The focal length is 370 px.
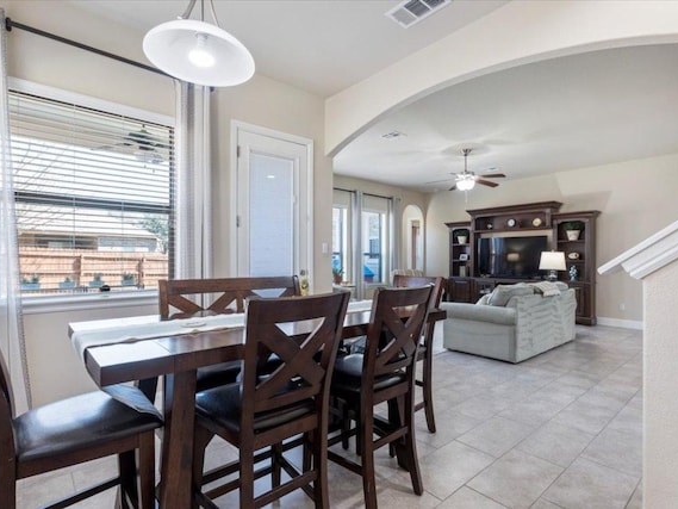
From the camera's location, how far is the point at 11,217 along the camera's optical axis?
215cm

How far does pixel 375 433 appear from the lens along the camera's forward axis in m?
1.95

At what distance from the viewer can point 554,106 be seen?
4.05m

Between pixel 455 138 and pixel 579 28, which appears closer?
pixel 579 28

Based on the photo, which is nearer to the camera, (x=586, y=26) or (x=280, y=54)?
(x=586, y=26)

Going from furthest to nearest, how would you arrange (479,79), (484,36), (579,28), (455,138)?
1. (455,138)
2. (479,79)
3. (484,36)
4. (579,28)

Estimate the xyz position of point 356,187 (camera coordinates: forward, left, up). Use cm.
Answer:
(779, -37, 142)

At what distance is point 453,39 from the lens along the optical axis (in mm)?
2806

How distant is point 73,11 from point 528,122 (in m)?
4.58

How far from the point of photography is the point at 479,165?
6.60 metres

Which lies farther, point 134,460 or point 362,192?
point 362,192

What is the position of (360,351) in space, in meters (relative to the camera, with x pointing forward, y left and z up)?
(2.62, -0.15, -0.69)

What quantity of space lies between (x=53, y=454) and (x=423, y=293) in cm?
151

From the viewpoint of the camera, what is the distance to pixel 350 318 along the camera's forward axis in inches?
77.8

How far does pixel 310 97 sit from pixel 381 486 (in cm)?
342

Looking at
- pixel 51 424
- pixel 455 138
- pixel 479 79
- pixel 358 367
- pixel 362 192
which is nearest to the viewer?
pixel 51 424

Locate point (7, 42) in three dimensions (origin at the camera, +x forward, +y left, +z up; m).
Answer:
(2.21, 2.03, 1.30)

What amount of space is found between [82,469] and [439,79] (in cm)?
354

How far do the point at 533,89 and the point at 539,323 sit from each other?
2.62m

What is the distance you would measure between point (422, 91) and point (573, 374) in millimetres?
3198

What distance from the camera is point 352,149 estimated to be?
5677mm

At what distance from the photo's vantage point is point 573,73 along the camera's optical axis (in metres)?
3.34

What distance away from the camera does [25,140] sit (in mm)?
2299
